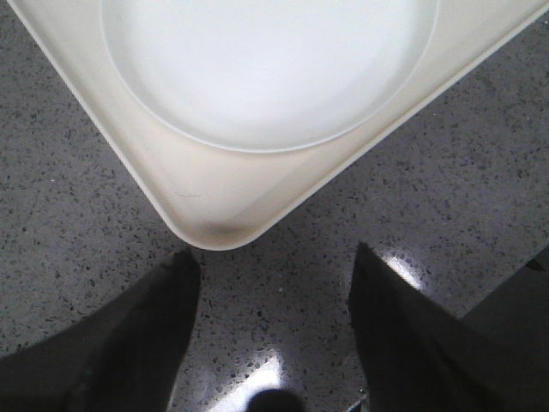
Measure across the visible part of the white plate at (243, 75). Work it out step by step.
Real size ≈ 15.9 cm
Opposite edges: (121, 75), (410, 75)
Size in pixels = 410 - 121 = 289 px
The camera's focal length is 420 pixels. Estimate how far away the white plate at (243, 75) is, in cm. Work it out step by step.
Distance from the camera = focal length * real size / size in pixels = 420 * 15.9 / 289 = 23.1 cm
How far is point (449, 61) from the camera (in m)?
0.24
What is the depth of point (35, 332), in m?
0.23
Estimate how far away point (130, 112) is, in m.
0.24
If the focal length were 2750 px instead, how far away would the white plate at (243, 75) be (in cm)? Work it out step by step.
Distance from the camera = focal length * real size / size in pixels = 2750 * 15.9 / 289 = 151.3 cm
